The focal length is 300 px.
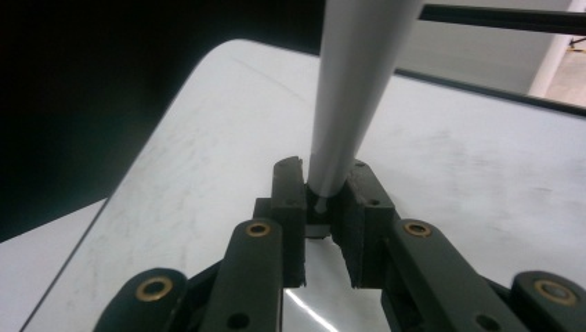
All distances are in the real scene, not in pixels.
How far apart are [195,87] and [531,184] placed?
0.19 metres

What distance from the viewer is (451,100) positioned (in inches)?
4.57

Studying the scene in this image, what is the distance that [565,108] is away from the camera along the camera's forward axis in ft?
0.32

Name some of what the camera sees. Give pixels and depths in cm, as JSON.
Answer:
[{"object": "grey marker", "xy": [353, 89], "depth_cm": 5.1}]

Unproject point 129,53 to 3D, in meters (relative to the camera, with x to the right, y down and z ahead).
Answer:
(-0.222, -0.153, 0.406)

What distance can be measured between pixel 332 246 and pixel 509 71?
1.54 m

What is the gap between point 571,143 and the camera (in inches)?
3.65

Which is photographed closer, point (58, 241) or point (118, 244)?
point (118, 244)

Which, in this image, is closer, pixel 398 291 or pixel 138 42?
pixel 398 291

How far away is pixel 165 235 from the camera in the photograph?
0.542 feet

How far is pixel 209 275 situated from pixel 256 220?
0.054 ft

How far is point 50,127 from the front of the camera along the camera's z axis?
1.193 ft

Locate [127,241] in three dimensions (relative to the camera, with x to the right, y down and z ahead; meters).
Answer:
(-0.099, 0.046, 0.179)

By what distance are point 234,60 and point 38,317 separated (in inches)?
8.31

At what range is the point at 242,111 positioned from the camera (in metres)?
0.17

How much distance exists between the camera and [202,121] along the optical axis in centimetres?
18.6

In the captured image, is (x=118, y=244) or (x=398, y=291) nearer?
(x=398, y=291)

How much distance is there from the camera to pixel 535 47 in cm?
118.2
